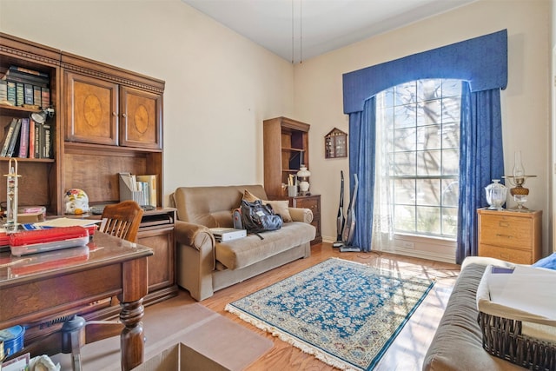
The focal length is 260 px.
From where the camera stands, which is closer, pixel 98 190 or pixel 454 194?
pixel 98 190

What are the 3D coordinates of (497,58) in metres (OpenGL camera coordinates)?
(2.44, 1.41, -2.87)

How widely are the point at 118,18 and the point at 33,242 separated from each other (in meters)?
2.63

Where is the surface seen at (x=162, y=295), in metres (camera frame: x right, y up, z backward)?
(-1.03, -0.99, -2.31)

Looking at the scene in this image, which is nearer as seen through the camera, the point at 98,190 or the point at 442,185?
the point at 98,190

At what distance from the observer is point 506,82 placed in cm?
285

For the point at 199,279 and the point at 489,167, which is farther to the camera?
the point at 489,167

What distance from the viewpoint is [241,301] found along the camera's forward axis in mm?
2248

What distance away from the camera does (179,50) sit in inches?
121

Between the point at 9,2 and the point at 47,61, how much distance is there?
2.23ft

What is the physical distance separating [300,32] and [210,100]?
66.4 inches

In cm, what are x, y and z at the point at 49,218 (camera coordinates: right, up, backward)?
(-163, -23, -184)

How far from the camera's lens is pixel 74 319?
4.29ft

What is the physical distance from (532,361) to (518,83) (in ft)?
10.6

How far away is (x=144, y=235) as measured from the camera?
2.20 m

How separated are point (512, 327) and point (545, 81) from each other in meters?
3.18

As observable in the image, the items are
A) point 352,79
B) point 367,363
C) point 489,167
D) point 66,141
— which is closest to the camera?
point 367,363

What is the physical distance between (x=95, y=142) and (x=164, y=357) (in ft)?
5.78

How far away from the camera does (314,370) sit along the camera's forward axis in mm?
1446

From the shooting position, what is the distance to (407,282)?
103 inches

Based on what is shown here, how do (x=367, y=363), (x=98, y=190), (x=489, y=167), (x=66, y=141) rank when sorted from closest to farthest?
(x=367, y=363) < (x=66, y=141) < (x=98, y=190) < (x=489, y=167)

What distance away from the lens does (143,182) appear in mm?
2543

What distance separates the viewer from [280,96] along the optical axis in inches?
179
